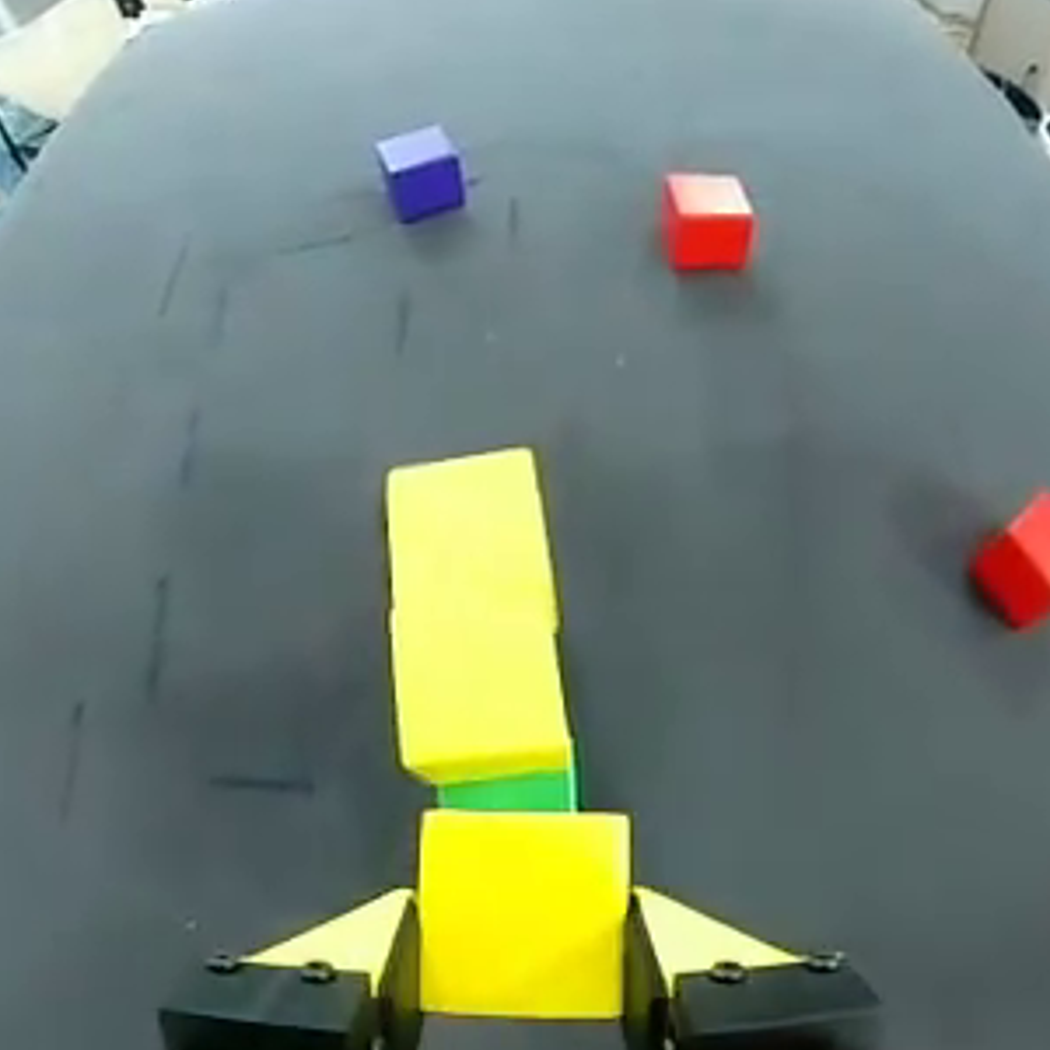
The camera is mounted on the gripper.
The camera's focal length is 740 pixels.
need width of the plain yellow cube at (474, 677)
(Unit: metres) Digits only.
0.029
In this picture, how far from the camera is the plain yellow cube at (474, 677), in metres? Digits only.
0.134
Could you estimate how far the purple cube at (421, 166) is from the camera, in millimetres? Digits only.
270
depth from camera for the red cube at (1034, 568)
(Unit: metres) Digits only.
0.195
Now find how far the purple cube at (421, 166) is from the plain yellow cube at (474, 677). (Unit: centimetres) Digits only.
24.8
